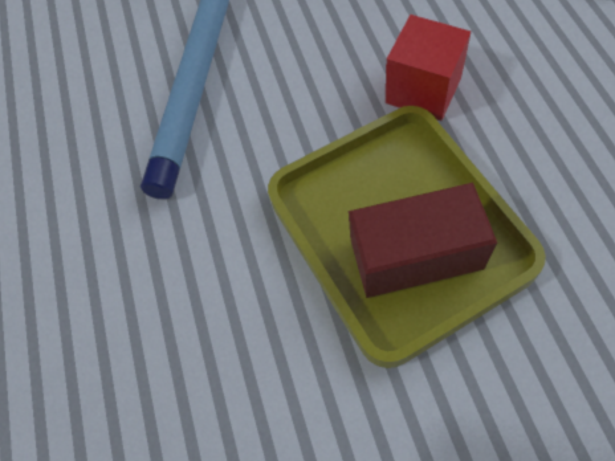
the camera and the marker at (186, 93) more than 100 millimeters apart?
a. No b. Yes

b. Yes

Is the block at (420, 239) more in the foreground than the tray at (383, 175)?
a. Yes b. No

a. Yes

Where along the depth axis is the surface at (301, 419), counting from the camera?
a. 53 millimeters b. 104 millimeters c. 202 millimeters

c. 202 millimeters

In this picture, how far from the camera is the cube at (426, 65)?
a. 433 millimeters b. 128 millimeters c. 236 millimeters d. 796 millimeters

c. 236 millimeters

